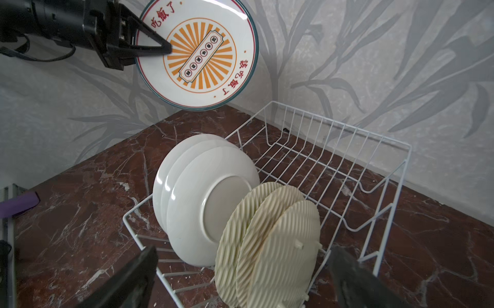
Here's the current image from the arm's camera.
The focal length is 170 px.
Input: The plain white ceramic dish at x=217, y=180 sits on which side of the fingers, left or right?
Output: left
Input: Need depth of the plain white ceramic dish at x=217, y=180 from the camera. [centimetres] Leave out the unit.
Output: 27.6
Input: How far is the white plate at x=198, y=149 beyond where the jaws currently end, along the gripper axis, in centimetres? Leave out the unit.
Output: 19.8
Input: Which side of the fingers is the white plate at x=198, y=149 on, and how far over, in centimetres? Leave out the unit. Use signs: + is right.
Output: -7.4
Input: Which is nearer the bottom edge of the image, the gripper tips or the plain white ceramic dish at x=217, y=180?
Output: the gripper tips
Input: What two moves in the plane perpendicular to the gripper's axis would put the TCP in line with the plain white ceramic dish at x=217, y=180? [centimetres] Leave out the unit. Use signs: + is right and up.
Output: -4.1, -6.9
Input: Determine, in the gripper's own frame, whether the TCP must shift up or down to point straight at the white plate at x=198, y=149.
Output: down
